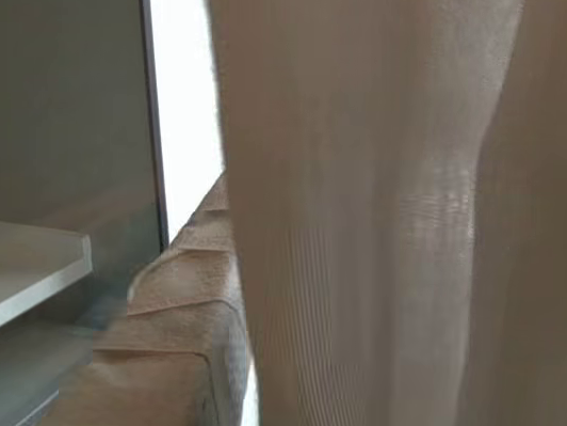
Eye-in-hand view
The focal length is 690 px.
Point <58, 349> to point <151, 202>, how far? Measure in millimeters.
Approximately 303 mm
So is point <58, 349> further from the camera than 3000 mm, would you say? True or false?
False
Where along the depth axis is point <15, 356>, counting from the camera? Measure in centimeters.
Approximately 128.5 cm
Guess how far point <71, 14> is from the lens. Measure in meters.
Approximately 1.244 m
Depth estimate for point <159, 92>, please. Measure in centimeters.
Approximately 124.6 cm
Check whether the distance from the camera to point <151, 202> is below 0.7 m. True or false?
False
